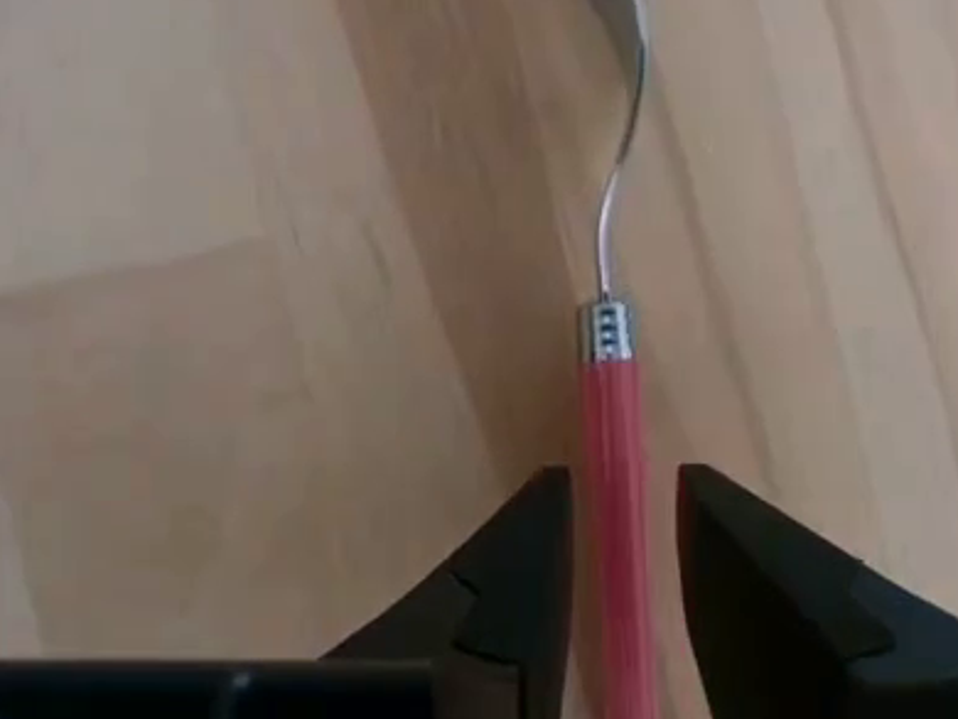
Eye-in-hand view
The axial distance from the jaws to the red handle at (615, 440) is 0.7 inches.
